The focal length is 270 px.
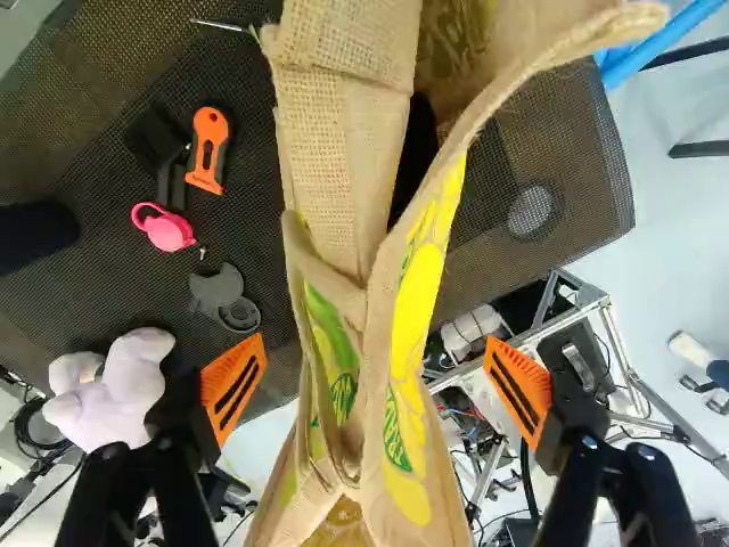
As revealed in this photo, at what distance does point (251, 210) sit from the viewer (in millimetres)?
390

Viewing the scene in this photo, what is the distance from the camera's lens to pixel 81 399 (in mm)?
389

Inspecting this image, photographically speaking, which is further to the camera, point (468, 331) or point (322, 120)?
point (468, 331)

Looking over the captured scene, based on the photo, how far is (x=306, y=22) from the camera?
8.8cm

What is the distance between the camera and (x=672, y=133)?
0.952 m

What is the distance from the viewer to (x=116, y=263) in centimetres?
41.8

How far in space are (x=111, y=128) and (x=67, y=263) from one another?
0.236 m

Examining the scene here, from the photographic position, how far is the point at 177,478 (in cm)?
9.1

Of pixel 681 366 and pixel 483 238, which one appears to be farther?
pixel 681 366

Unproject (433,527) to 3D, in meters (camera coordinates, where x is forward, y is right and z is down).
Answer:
(0.244, 0.053, 0.222)

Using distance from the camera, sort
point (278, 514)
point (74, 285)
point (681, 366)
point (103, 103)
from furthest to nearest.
point (681, 366) > point (74, 285) > point (103, 103) > point (278, 514)

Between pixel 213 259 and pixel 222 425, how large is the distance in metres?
0.359

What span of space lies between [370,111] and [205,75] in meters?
0.338

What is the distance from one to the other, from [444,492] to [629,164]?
4.303 ft

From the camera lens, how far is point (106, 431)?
397 millimetres

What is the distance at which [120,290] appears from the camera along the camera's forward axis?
1.435 ft

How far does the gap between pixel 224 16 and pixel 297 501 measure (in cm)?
49.2

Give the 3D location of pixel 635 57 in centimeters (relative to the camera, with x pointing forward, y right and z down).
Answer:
(70.6, 70.9, -61.8)

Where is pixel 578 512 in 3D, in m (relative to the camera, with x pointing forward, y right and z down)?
(0.081, 0.062, 0.070)

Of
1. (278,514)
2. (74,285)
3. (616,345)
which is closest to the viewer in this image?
(278,514)

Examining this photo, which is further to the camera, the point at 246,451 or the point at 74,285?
the point at 246,451

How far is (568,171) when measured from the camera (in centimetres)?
38.4

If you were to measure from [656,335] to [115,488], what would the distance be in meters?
1.954
